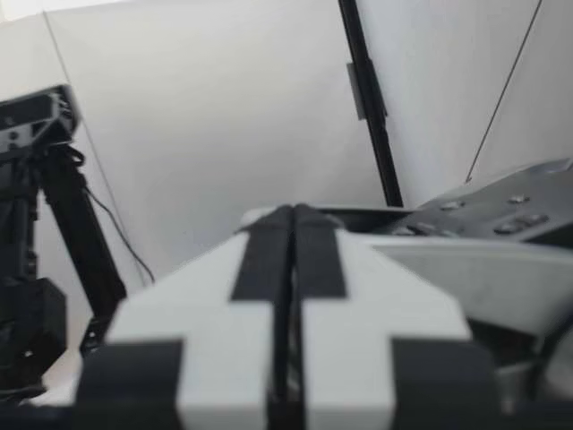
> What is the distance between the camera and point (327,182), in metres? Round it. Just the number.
0.88
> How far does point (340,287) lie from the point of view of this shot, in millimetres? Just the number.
77
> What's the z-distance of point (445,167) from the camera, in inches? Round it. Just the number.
28
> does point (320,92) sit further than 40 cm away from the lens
Yes
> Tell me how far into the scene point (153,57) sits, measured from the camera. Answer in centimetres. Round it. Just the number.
86
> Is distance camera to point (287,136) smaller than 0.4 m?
No
